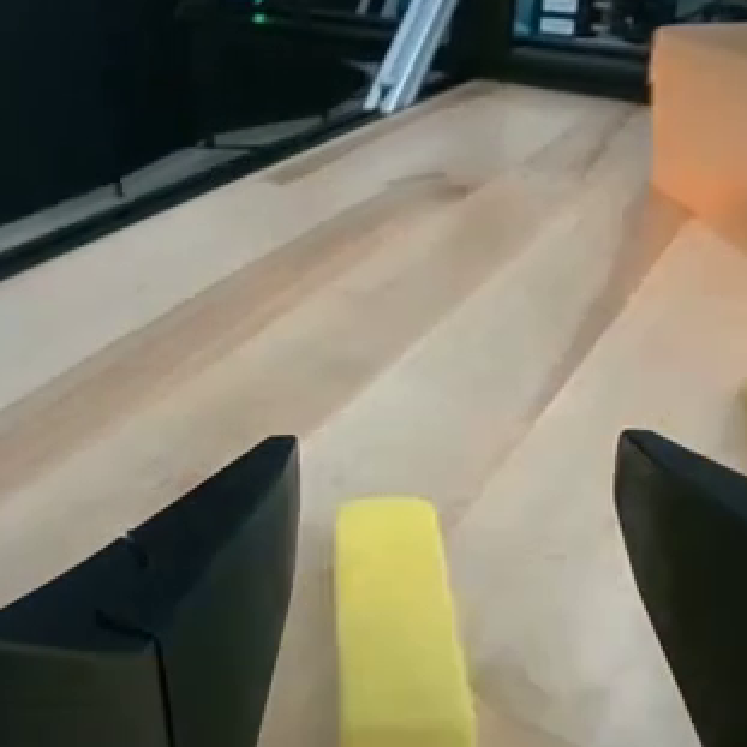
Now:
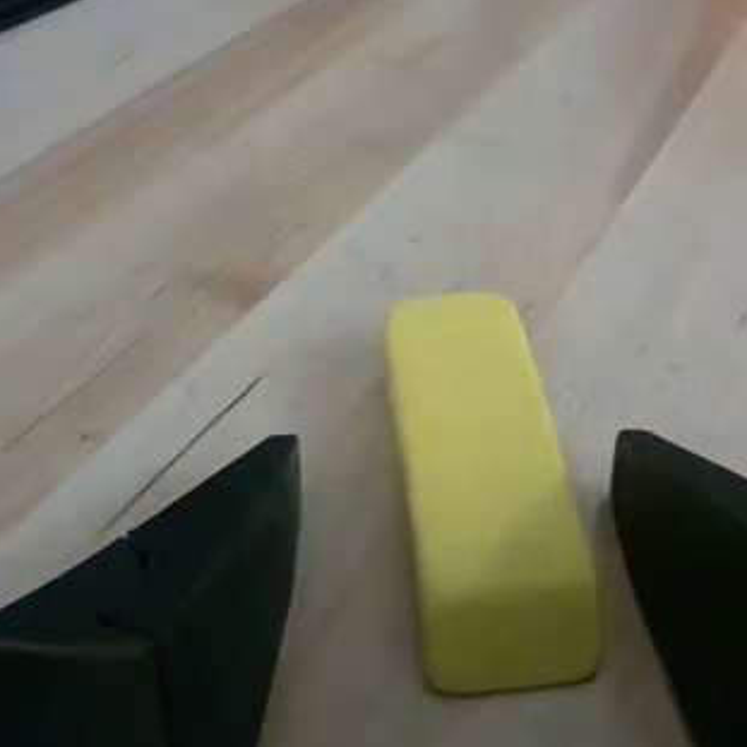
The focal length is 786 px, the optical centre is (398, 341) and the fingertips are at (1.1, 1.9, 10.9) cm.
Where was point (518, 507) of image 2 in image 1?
[420, 665]
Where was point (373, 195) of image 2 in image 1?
[333, 413]
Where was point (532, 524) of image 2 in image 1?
[429, 679]
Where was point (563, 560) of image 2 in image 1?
[451, 706]
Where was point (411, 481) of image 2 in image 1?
[341, 639]
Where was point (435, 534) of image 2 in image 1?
[355, 680]
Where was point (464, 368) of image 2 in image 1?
[389, 557]
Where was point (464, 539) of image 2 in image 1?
[376, 687]
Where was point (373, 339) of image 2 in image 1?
[325, 534]
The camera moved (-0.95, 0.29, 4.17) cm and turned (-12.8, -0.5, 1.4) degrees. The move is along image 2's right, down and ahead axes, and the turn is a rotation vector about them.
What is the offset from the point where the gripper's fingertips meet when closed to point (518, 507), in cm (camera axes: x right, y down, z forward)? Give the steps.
In image 1: (420, 665)
Lens distortion: small
Corrected for the turn = (420, 665) rotated by (12.8, 0.5, -1.4) degrees = (431, 473)
Parallax in x = 431 - 518 = -87 px
Pixels from centre = 431 - 398 = 33 px
Depth = (focal length * move right - pixels from centre * move ahead) / parallax = (786 * (-0.95) - 33 * 4.17) / (-87) = (-746.7 - 137.61) / (-87) = -884.31 / (-87) = 10.2 cm
Right of the camera = (x - centre x) * depth / focal length = (518 - 398) * 10.2 / 786 = 1.6 cm
Down from the camera = (y - centre y) * depth / focal length = (507 - 341) * 10.2 / 786 = 2.2 cm
Offset = (right, down, depth) - fingertips = (1.6, 2.2, 10.2) - (1.1, 1.9, 10.9) = (0.5, 0.3, -0.7) cm
Would closing now pinch that exact spot? yes
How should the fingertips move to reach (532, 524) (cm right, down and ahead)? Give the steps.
In image 1: (429, 679)
Lens distortion: small
Corrected for the turn = (429, 679) rotated by (12.8, 0.5, -1.4) degrees = (439, 485)
Parallax in x = 439 - 532 = -93 px
Pixels from centre = 439 - 398 = 41 px
Depth = (focal length * move right - pixels from centre * move ahead) / parallax = (786 * (-0.95) - 41 * 4.17) / (-93) = (-746.7 - 170.97) / (-93) = -917.67 / (-93) = 9.9 cm
Right of the camera = (x - centre x) * depth / focal length = (532 - 398) * 9.9 / 786 = 1.7 cm
Down from the camera = (y - centre y) * depth / focal length = (524 - 341) * 9.9 / 786 = 2.3 cm
Offset = (right, down, depth) - fingertips = (1.7, 2.3, 9.9) - (1.1, 1.9, 10.9) = (0.6, 0.4, -1.0) cm
Would closing now pinch that exact spot? yes
